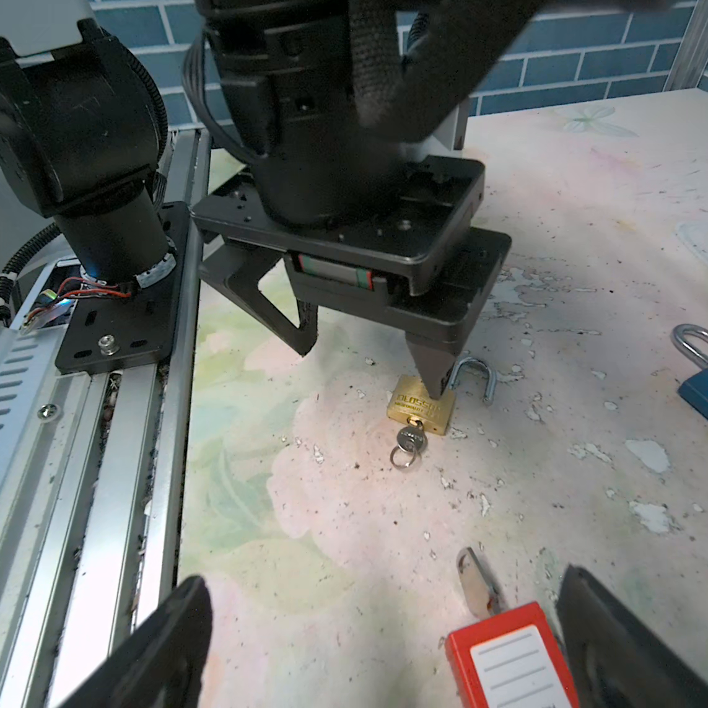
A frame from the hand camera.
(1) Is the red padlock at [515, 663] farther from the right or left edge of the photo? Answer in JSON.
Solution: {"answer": "left"}
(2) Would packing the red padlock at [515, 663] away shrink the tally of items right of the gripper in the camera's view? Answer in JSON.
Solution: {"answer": "yes"}
